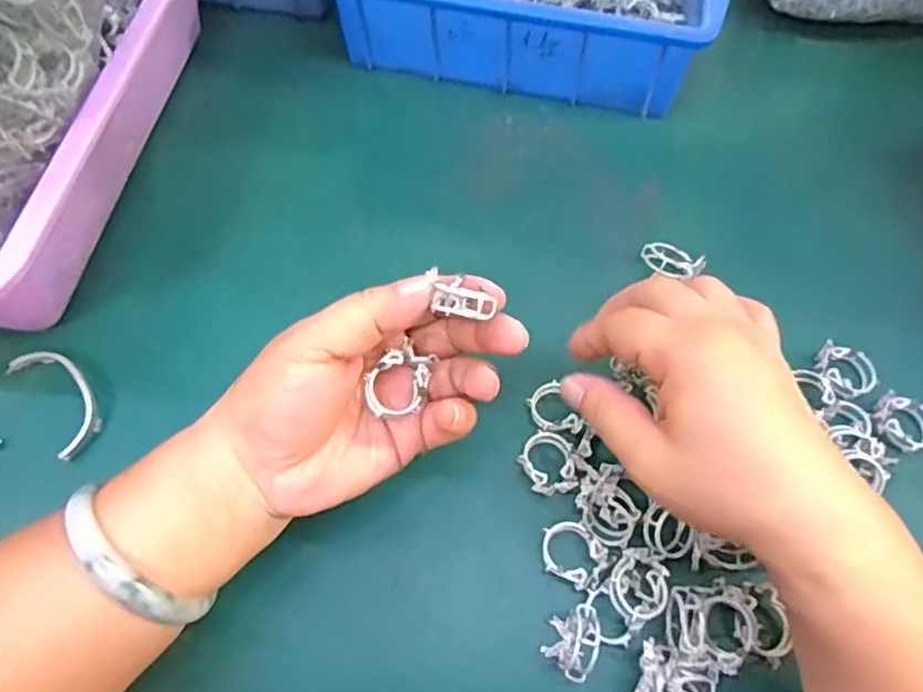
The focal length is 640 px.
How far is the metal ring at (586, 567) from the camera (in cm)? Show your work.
Edge pixels: (578, 522), (578, 591)
Actual size ≈ 3.2 cm
Size in the image = 591 − 522 = 69 px
Depth = focal length × actual size ÷ size in the image = 640 × 3.2 ÷ 69 = 29.7 cm
